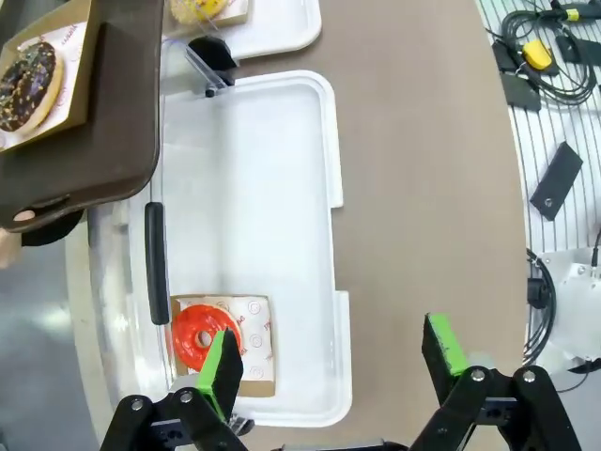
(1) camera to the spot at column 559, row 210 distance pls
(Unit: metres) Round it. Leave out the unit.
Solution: 0.50
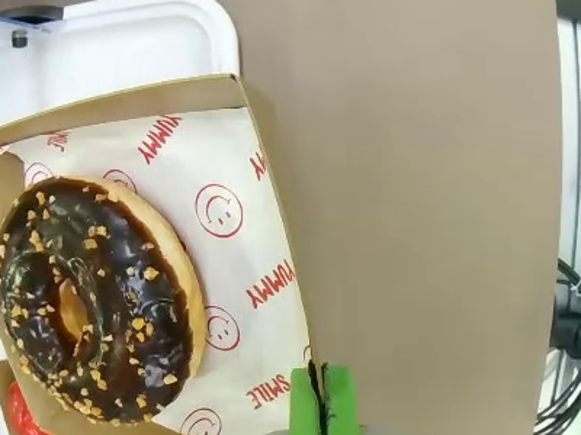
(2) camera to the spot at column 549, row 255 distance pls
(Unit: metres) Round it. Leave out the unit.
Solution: 0.39
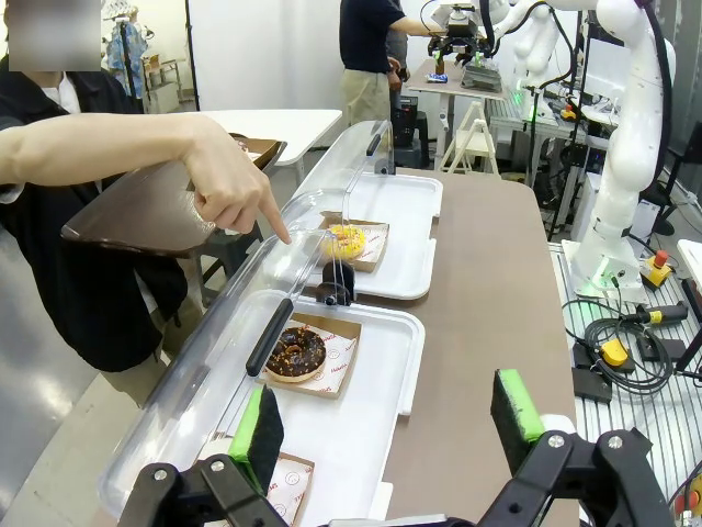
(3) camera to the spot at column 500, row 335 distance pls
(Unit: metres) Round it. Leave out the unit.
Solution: 0.61
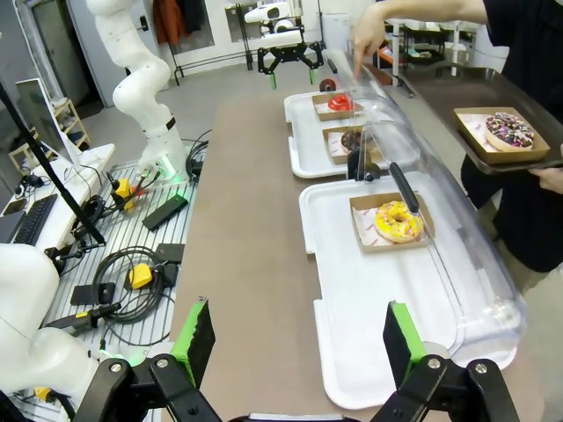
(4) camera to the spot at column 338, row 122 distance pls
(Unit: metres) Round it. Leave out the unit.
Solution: 0.90
